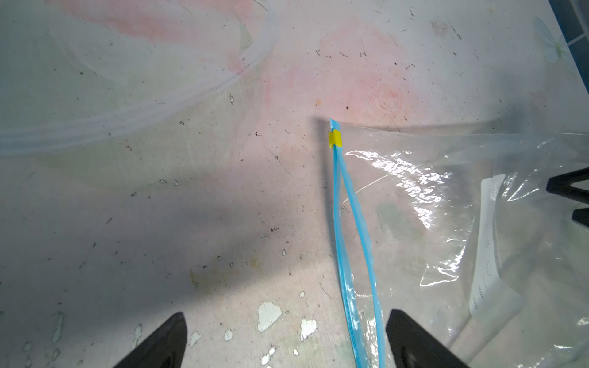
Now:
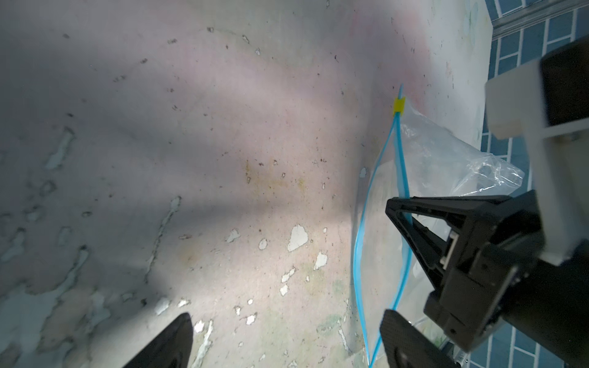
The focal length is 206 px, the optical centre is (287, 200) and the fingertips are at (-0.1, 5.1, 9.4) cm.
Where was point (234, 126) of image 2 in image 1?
[171, 249]
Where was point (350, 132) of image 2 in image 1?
[301, 185]
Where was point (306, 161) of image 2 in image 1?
[254, 240]
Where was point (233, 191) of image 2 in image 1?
[184, 301]
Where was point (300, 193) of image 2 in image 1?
[256, 272]
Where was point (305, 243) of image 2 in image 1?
[279, 317]
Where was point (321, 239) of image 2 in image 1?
[301, 306]
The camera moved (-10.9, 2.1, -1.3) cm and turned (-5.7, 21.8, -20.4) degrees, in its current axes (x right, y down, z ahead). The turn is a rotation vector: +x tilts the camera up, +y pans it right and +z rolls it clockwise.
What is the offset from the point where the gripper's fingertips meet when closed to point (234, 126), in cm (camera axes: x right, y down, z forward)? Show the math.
Match in image 1: (171, 249)
Lens distortion: small
Corrected for the turn = (171, 249) rotated by (5.7, -21.8, 20.4) degrees = (23, 166)
Parallax in x = 23 - 234 = -211 px
Pixels from centre = 23 - 287 = -264 px
Depth = (focal length * move right - pixels from centre * move ahead) / parallax = (206 * (-10.9) - (-264) * (-1.3)) / (-211) = (-2245.4 - 343.2) / (-211) = -2588.6 / (-211) = 12.3 cm
Right of the camera ≈ -3.1 cm
Down from the camera ≈ -4.1 cm
Offset = (right, down, depth) - fingertips = (-3.1, -4.1, 12.3) - (-0.1, 5.1, 9.4) = (-3.0, -9.2, 2.9) cm
Between the fingers? no
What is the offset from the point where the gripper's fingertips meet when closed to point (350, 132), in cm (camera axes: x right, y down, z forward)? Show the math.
Match in image 1: (301, 185)
Lens distortion: small
Corrected for the turn = (301, 185) rotated by (5.7, -21.8, 20.4) degrees = (230, 155)
Parallax in x = 230 - 350 = -120 px
Pixels from centre = 230 - 287 = -57 px
Depth = (focal length * move right - pixels from centre * move ahead) / parallax = (206 * (-10.9) - (-57) * (-1.3)) / (-120) = (-2245.4 - 74.1) / (-120) = -2319.5 / (-120) = 19.3 cm
Right of the camera ≈ 6.0 cm
Down from the camera ≈ -6.0 cm
Offset = (right, down, depth) - fingertips = (6.0, -6.0, 19.3) - (-0.1, 5.1, 9.4) = (6.1, -11.1, 9.9) cm
Between the fingers? no
